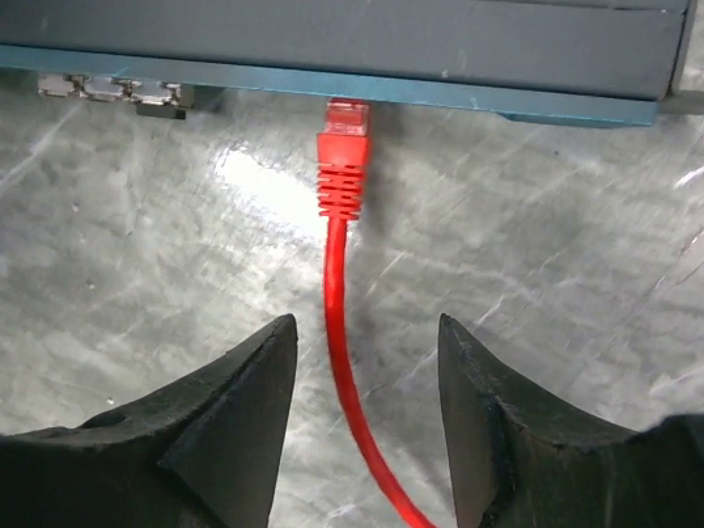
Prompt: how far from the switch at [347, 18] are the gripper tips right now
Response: 82 millimeters

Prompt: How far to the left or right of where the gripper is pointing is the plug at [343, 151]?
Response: Left: 5 millimeters

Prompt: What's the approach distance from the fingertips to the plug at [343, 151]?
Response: 25 millimeters

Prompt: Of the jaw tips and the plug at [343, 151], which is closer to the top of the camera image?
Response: The plug at [343, 151]

